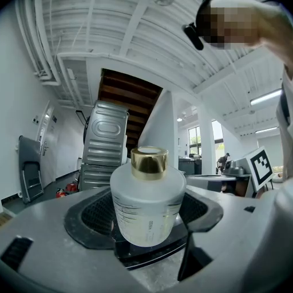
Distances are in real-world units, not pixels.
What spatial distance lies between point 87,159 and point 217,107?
336.0cm

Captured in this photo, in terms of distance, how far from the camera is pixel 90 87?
139.8 centimetres

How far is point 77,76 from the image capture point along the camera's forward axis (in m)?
1.25

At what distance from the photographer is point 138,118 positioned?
7.103 feet

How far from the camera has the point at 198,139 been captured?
20.568 feet

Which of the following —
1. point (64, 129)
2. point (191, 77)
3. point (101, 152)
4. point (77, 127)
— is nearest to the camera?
point (101, 152)

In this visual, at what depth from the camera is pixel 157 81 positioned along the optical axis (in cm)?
133.2

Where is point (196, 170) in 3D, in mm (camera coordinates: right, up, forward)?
(1148, -546, 1795)

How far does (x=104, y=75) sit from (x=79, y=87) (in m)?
1.00

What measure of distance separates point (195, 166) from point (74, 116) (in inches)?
171.21

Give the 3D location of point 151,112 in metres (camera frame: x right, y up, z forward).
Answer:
(0.149, 0.916, 2.222)

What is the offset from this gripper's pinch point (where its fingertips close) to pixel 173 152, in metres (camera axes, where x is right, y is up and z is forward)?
(0.440, -0.056, 1.266)

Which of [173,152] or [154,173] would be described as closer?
[154,173]

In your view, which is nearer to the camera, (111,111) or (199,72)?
(111,111)

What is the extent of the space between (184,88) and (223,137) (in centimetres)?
610.8

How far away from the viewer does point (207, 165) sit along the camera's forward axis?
5.090 feet

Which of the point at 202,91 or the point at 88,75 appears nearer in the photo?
the point at 88,75

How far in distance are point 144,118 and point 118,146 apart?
1.41 m

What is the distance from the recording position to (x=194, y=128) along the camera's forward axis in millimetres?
6651

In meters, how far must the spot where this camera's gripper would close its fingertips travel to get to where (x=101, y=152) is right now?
0.99

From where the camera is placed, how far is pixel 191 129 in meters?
6.96

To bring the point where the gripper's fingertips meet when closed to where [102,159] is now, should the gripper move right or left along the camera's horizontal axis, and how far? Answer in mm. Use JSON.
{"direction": "left", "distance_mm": 519}

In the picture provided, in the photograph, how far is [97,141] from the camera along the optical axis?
0.94 m

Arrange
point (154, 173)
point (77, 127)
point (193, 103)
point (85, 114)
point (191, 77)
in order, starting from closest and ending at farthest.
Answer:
point (154, 173)
point (191, 77)
point (193, 103)
point (85, 114)
point (77, 127)

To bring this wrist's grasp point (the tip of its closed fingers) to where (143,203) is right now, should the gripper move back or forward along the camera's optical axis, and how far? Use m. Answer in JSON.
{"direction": "back", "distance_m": 0.054}

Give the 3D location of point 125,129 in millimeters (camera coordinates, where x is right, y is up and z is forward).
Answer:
(-279, 227, 1121)

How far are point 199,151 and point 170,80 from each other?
6304 millimetres
